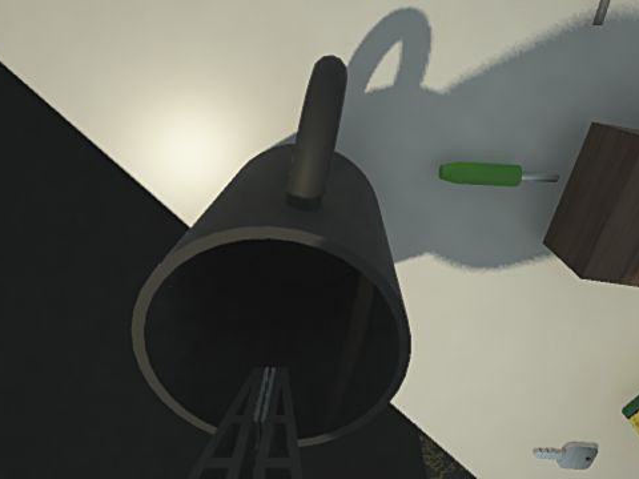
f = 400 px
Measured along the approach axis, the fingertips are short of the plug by 75 millimeters.
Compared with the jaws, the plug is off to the right.
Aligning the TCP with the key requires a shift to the right.
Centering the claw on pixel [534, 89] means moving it 101 millimeters to the right and 75 millimeters up.
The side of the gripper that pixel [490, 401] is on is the right.
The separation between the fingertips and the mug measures 78 millimeters.
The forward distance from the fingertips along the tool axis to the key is 81 millimeters.
